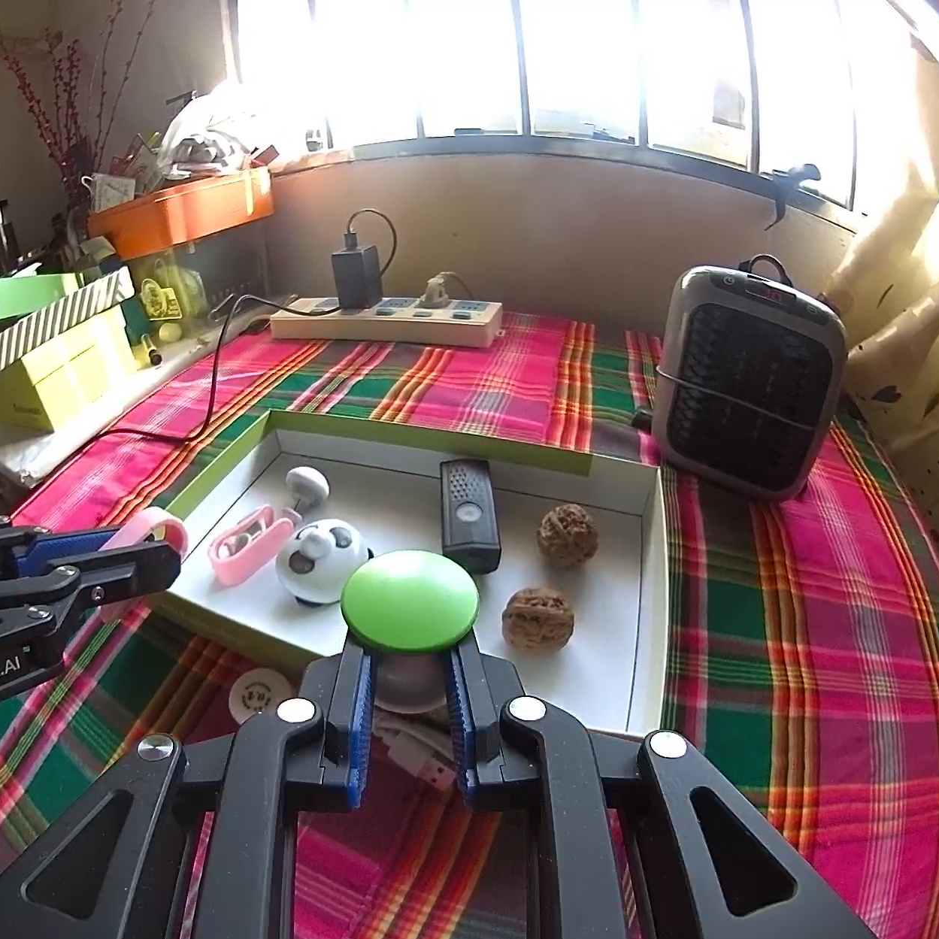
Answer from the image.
The real-world width of the green-topped knob @ (409, 602) is close to 1.3in.
The distance separating the orange bin @ (167, 219) and the green-topped knob @ (409, 602) is roughly 22.2in.
When the black remote @ (467, 504) and the orange bin @ (167, 219) are compared by distance to the camera, the closer is the black remote.
